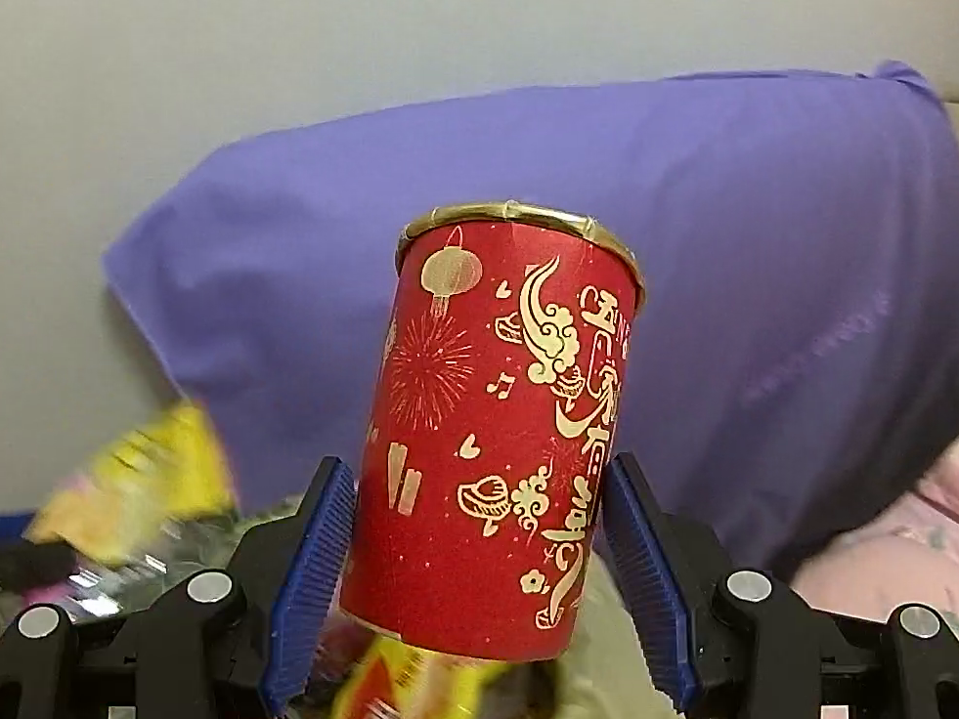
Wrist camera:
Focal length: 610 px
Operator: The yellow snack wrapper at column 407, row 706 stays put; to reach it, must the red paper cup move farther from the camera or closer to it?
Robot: farther
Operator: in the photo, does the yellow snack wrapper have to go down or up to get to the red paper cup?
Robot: up
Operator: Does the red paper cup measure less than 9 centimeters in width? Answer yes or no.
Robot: yes
